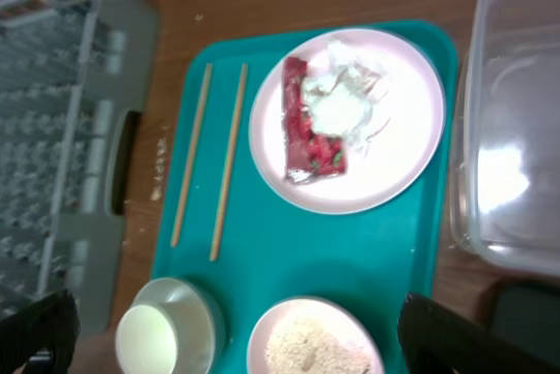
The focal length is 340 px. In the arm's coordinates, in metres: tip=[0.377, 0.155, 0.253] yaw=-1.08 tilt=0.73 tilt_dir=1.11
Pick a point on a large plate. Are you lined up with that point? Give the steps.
Large plate: at (383, 170)
Spot straight below the gripper: (363, 258)
Gap right in the image: about 0.023 m
Gap up in the image: about 0.082 m
Image right, in the arm's axes = (cos(yaw), sin(yaw)) = (cos(-1.08), sin(-1.08)) = (0.471, -0.882)
Image up, in the arm's axes = (-sin(yaw), cos(yaw)) = (0.882, 0.471)
Move = gap right * image right + gap up * image up = 0.023 * (0.471, -0.882) + 0.082 * (0.882, 0.471) = (0.083, 0.018) m
Target = tip + move = (0.377, 0.155) + (0.083, 0.018) = (0.460, 0.173) m
Distance to move = sqrt(0.083^2 + 0.018^2) = 0.085 m
Lined up (within 0.02 m)? 0.085 >= 0.02, so no
